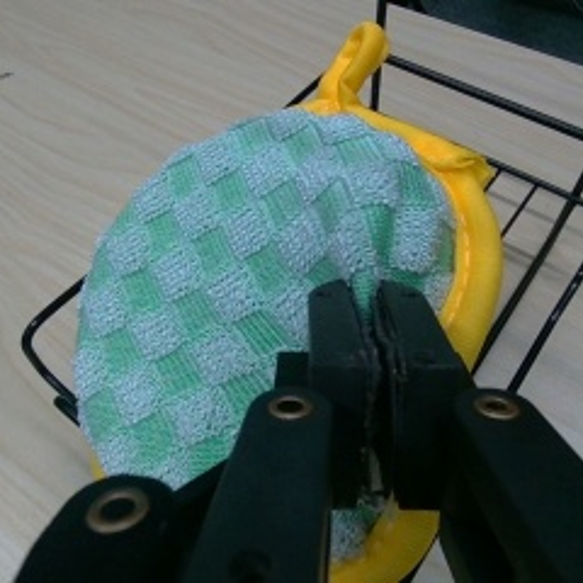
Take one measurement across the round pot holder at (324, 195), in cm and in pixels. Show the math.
Real size ~ 13.1 cm
Edges: (83, 427), (473, 153)
Size in pixels = sqrt((473 - 83)**2 + (427 - 153)**2) = 477 px
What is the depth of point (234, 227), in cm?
13.5
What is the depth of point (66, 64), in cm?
36.6
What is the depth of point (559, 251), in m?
0.258
